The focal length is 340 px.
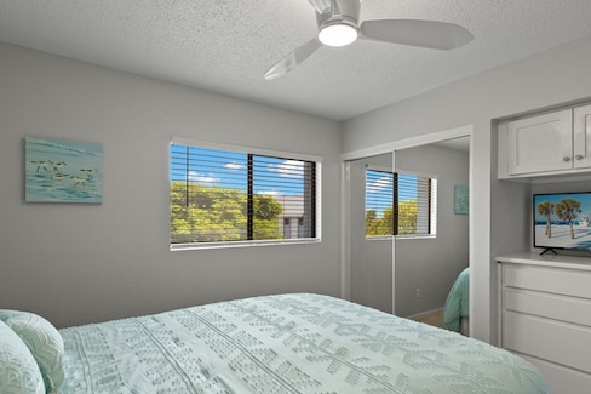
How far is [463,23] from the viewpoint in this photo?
6.83 ft

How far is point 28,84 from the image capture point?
2.51m

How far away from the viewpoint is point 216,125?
130 inches

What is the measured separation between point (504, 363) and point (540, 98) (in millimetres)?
1941

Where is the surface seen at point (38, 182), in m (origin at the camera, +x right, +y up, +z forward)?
(-1.79, 0.09, 2.48)

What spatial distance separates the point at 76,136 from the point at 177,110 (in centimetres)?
80

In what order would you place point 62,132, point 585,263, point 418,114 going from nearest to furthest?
point 585,263, point 62,132, point 418,114

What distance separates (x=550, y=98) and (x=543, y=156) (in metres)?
0.40

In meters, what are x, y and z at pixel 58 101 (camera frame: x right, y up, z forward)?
(-1.71, 0.68, 2.60)

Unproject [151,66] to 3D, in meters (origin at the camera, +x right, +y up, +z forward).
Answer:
(-1.10, 1.00, 2.75)

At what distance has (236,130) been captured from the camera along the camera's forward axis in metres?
3.41

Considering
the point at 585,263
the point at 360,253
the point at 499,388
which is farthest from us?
the point at 360,253

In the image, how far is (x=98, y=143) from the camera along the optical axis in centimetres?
272

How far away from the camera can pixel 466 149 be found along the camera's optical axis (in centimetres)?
286

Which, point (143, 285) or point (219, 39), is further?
point (143, 285)

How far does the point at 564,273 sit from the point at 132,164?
331 cm

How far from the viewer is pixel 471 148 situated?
9.09ft

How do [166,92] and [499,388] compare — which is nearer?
[499,388]

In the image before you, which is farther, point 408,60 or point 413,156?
point 413,156

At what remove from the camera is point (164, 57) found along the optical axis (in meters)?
2.60

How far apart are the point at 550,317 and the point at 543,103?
1.49m

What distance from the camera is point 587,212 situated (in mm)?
2478

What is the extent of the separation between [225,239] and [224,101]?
133 centimetres
